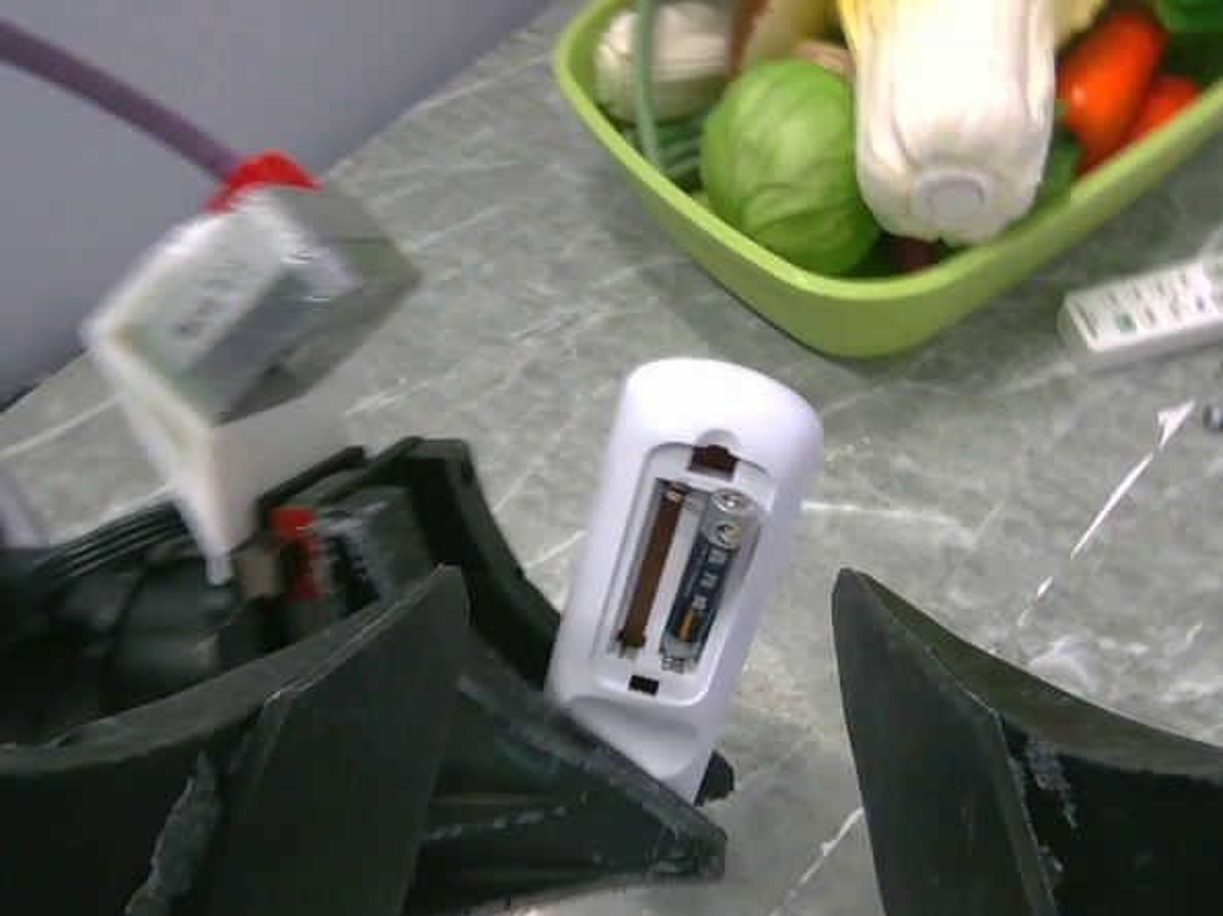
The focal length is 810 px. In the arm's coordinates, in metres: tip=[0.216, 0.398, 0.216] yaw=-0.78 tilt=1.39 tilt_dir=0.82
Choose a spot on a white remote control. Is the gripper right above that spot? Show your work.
White remote control: pixel (690, 544)
Where the gripper would land: (685, 662)
Gap right in the image ~ 0.004 m
Gap up in the image ~ 0.021 m
Image right, in the arm's axes = (cos(yaw), sin(yaw)) = (cos(-0.78), sin(-0.78)) = (0.711, -0.703)
Image up, in the arm's axes = (-sin(yaw), cos(yaw)) = (0.703, 0.711)
Move = gap right * image right + gap up * image up = 0.004 * (0.711, -0.703) + 0.021 * (0.703, 0.711) = (0.018, 0.012) m
New position = tip + move = (0.216, 0.398) + (0.018, 0.012) = (0.234, 0.410) m
Length of the move = sqrt(0.018**2 + 0.012**2) = 0.022 m
Lined up (within 0.02 m)? 0.022 >= 0.02, so no
